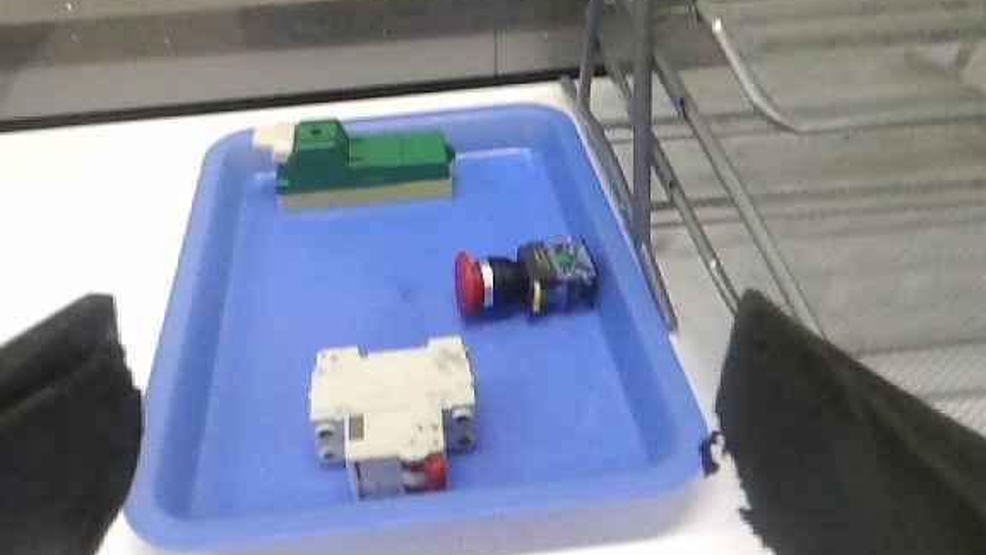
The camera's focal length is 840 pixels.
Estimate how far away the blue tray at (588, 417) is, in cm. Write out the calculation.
Real size ≈ 25.8 cm
Edges: (160, 348), (648, 292)
Apparent size = √((648 − 160)² + (348 − 292)²) = 491 px
Depth = focal length × real size ÷ apparent size = 840 × 25.8 ÷ 491 = 44.1 cm
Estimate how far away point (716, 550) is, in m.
0.363
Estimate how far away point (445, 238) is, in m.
0.538
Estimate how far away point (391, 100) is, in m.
0.684
